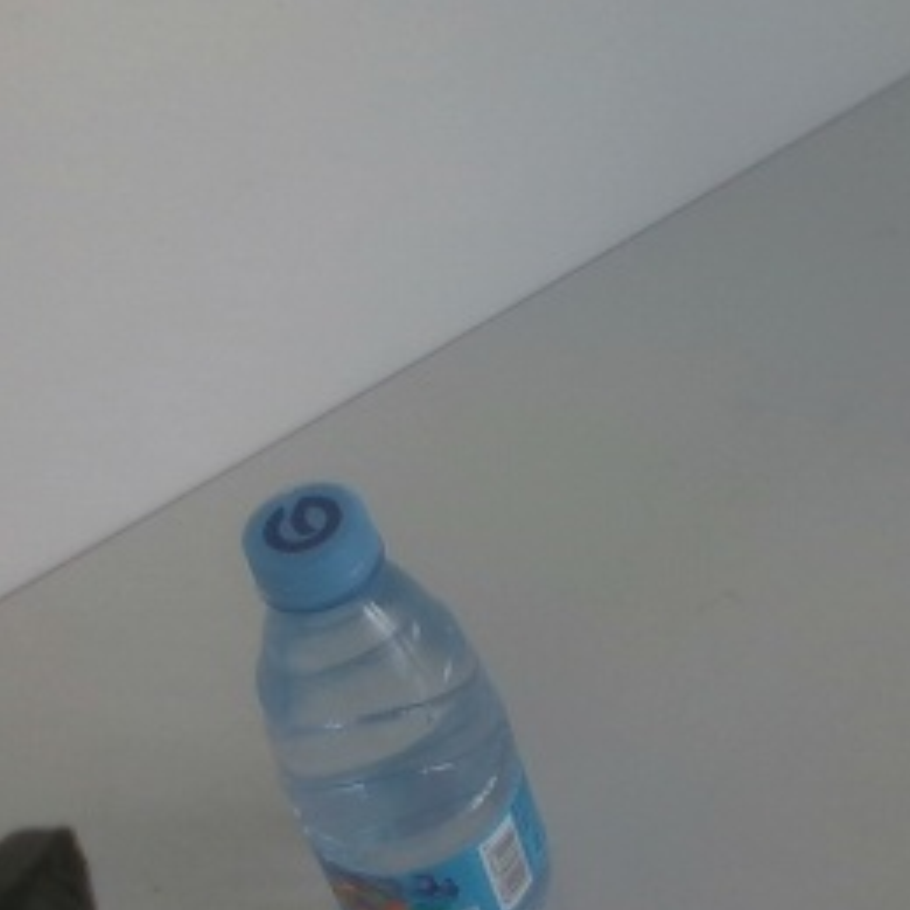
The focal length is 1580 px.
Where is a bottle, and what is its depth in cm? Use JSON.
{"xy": [407, 761], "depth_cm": 41.6}
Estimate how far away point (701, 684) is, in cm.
55.2
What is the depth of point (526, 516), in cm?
64.2
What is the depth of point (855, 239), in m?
0.741
